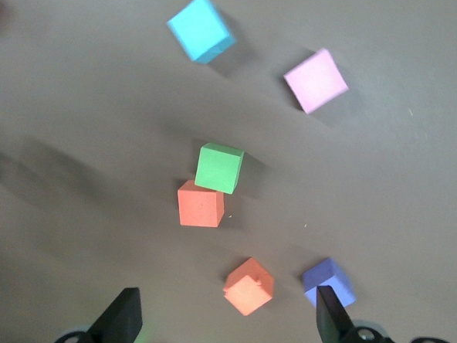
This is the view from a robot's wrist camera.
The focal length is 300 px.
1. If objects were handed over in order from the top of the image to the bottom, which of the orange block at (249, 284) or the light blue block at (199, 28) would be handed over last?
the orange block
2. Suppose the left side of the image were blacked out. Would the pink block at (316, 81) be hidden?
no
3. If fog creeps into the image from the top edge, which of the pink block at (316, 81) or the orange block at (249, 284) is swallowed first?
the pink block
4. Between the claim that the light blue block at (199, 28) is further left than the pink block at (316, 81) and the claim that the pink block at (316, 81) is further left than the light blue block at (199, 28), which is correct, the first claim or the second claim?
the first claim
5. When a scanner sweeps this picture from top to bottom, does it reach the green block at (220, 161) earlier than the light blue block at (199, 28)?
no
